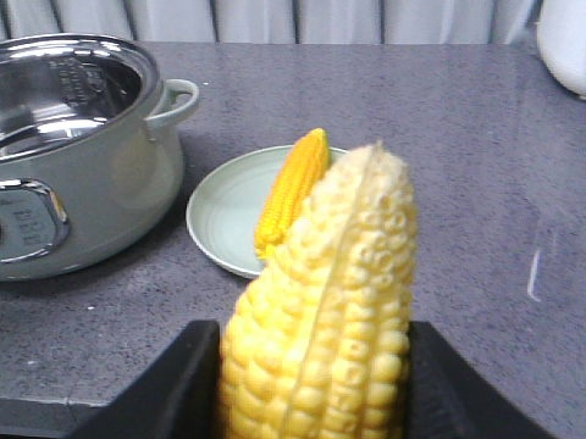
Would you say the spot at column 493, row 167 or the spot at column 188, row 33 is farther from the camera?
The spot at column 188, row 33
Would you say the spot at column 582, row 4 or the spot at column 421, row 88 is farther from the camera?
The spot at column 421, row 88
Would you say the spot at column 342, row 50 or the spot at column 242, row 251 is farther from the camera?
The spot at column 342, row 50
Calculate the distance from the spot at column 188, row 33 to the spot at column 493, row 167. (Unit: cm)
54.8 cm
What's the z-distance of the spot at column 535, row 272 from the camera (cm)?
49.8 cm
